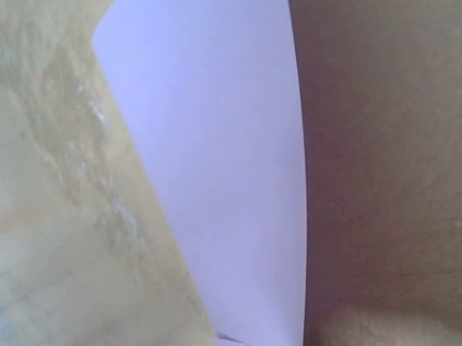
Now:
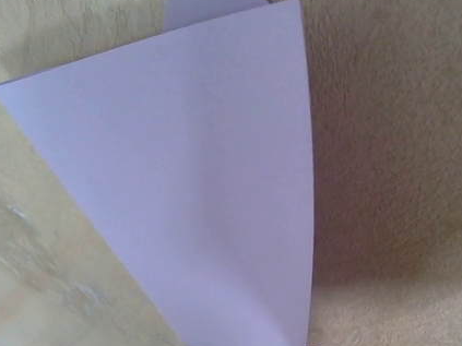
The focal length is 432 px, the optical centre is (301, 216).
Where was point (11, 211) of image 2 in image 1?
[90, 109]
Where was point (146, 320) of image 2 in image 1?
[180, 269]
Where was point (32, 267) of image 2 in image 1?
[80, 177]
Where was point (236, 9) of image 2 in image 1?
out of view
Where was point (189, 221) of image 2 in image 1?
[301, 170]
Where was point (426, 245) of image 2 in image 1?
out of view
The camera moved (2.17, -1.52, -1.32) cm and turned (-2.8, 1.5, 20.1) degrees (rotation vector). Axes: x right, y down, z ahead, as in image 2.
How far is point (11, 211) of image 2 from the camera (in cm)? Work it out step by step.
Match in image 1: (90, 109)
Lens distortion: small
Without the rotation = (90, 109) rotated by (2.8, -1.5, -20.1) degrees = (46, 168)
Shift in y = 168 - 211 = -43 px
Pixels from centre = 168 - 216 = -48 px
Depth = (focal length * move down - pixels from centre * move ahead) / shift = (432 * (-1.52) - (-48) * (-1.32)) / (-43) = (-656.64 - 63.36) / (-43) = -720 / (-43) = 16.7 cm
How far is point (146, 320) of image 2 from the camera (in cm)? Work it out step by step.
Match in image 1: (180, 269)
Lens distortion: small
Without the rotation = (180, 269) rotated by (2.8, -1.5, -20.1) degrees = (191, 289)
Shift in x = 191 - 146 = 45 px
Pixels from centre = 191 - 301 = -110 px
Depth = (focal length * move right - pixels from centre * move ahead) / shift = (432 * 2.17 - (-110) * (-1.32)) / 45 = (937.44 - 145.2) / 45 = 792.24 / 45 = 17.6 cm
